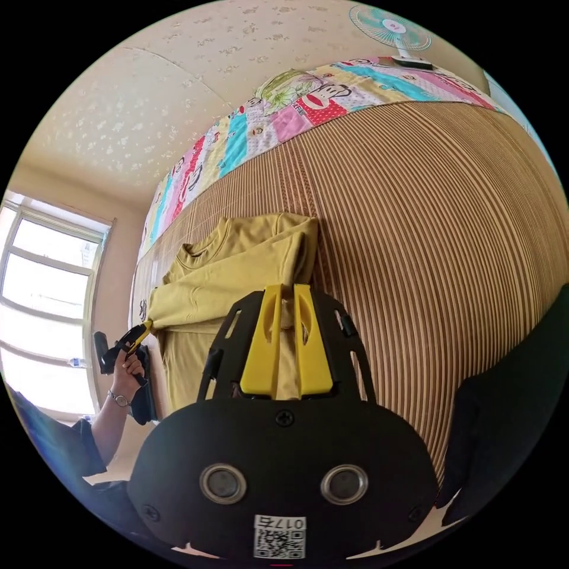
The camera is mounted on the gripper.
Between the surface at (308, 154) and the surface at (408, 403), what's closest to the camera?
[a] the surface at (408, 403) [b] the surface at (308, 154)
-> [a] the surface at (408, 403)
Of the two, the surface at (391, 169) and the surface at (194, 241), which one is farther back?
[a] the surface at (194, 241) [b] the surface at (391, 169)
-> [a] the surface at (194, 241)
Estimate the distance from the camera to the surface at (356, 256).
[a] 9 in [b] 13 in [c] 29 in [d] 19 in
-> [a] 9 in
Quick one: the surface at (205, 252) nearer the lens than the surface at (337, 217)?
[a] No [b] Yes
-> [a] No
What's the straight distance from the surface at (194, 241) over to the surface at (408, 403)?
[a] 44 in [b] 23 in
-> [b] 23 in
